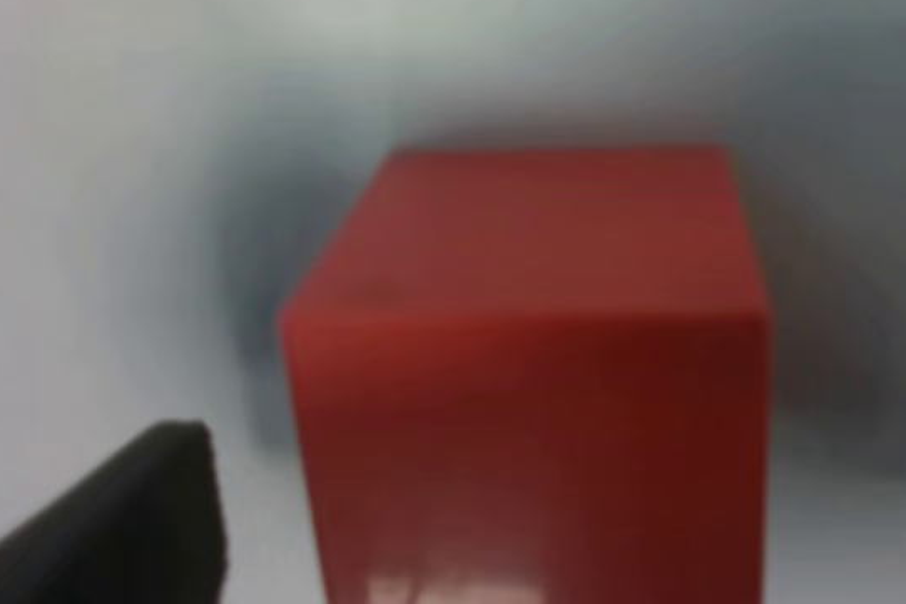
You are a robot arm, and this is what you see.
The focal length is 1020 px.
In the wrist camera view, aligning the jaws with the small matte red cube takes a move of 0.003 metres to the left and 0.030 metres up.
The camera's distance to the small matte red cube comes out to 0.087 metres.
